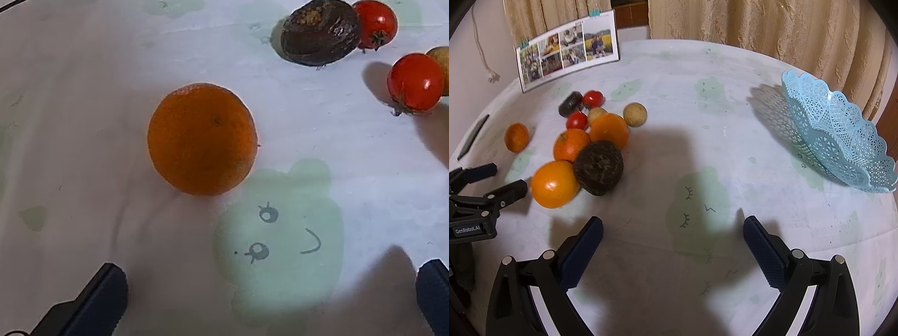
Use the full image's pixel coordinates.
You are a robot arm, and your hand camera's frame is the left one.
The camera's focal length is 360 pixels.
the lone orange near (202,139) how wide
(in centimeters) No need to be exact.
about 4 centimeters
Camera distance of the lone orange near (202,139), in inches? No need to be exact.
about 4 inches
